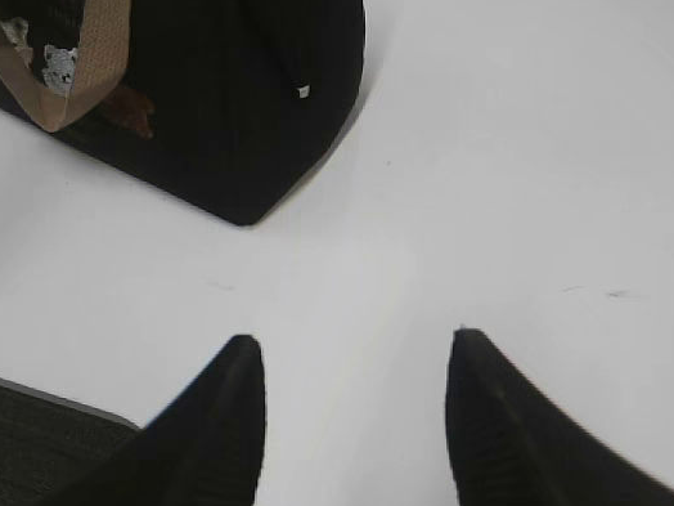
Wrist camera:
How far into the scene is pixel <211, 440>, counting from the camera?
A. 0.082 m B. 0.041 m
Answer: A
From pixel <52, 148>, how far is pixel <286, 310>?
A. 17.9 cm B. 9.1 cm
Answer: A
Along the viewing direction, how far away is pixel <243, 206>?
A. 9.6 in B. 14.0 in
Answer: B
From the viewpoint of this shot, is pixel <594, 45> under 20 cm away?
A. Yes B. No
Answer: B
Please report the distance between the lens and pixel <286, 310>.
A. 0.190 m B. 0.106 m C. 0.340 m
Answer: C
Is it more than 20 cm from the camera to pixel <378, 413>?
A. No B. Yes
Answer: B
